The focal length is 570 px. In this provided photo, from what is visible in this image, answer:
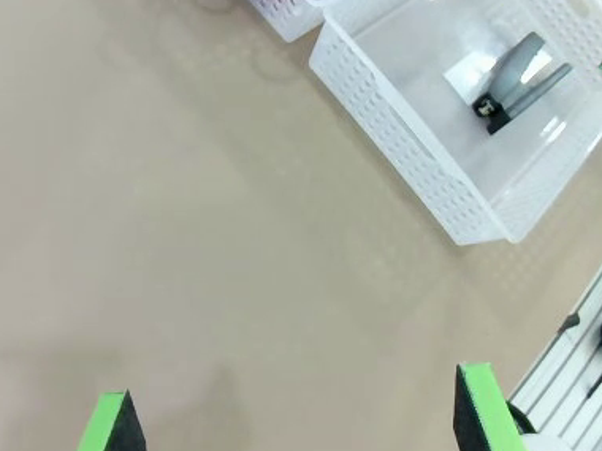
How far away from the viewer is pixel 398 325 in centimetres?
42.5

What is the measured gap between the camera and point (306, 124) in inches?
17.28

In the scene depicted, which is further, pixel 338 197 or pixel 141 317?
pixel 338 197

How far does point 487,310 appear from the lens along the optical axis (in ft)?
1.485

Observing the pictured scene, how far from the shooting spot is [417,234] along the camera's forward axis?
0.447 meters

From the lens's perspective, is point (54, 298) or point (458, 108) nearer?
point (54, 298)

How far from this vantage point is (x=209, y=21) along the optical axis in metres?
0.435

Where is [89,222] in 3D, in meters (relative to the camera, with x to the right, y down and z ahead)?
(-0.143, -0.002, 0.372)

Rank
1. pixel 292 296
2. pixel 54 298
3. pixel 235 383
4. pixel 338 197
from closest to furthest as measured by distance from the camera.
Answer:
pixel 54 298
pixel 235 383
pixel 292 296
pixel 338 197

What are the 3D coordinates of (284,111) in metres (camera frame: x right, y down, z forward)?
(-0.012, -0.088, 0.436)

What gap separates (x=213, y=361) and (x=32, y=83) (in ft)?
0.789

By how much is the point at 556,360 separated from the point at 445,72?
36.9cm

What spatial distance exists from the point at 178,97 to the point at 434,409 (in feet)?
1.004

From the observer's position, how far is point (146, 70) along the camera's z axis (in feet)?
1.343

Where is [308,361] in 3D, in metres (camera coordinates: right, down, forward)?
(0.006, 0.096, 0.398)

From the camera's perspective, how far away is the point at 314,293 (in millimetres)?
410

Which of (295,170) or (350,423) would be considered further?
(295,170)

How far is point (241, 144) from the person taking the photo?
419 millimetres

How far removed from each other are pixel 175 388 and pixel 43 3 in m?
0.309

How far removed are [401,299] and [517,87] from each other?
0.221 meters

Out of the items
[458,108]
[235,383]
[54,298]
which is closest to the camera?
[54,298]

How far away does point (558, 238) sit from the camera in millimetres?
494

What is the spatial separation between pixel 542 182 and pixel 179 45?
308 millimetres
